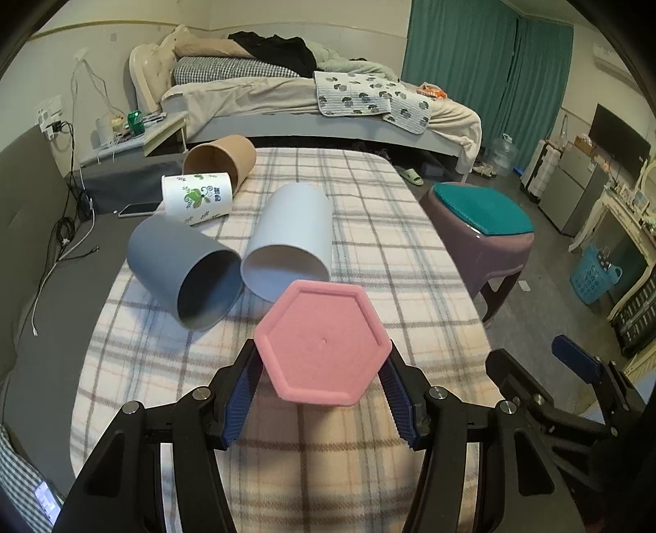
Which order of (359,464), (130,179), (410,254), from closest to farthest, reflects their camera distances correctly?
1. (359,464)
2. (410,254)
3. (130,179)

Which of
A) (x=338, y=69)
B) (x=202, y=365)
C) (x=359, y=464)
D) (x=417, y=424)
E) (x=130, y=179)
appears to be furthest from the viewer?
(x=338, y=69)

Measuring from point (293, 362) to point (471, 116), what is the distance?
1.78 metres

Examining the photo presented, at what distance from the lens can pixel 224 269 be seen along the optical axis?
215 millimetres

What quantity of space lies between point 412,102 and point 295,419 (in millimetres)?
1545

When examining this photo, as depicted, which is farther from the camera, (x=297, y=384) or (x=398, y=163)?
(x=398, y=163)

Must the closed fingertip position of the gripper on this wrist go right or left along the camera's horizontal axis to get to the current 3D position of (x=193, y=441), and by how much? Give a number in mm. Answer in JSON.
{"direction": "left", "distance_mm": 34}

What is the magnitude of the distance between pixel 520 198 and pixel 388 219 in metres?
2.48

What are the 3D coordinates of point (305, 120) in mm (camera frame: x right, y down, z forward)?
(-70, -862, 1160)

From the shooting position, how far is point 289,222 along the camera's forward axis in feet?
0.62

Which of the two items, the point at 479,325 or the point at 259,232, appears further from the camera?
the point at 479,325

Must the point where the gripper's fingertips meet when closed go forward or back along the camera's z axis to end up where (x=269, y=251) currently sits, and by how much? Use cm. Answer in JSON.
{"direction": "forward", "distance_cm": 6.9}

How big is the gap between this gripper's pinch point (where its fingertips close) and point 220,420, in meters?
0.07

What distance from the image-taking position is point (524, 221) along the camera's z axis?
0.47 meters

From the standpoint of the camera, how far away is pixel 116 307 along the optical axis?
198 mm

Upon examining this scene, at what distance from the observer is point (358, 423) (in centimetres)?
15.9

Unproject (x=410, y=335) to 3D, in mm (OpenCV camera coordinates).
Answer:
(81, 48, 210)

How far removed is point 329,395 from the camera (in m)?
0.08

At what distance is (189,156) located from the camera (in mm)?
277

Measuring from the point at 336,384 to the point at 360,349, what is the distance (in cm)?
1.6

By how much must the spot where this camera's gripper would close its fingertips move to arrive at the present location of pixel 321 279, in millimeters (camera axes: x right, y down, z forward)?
(3, -36, 69)

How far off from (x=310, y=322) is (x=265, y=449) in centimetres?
11.6

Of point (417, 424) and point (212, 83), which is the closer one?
point (417, 424)

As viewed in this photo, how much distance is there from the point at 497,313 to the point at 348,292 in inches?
42.70

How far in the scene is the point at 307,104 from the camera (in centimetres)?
112.0

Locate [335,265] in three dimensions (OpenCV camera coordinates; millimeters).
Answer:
(18, -16, 258)

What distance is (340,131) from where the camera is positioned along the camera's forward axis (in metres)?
1.23
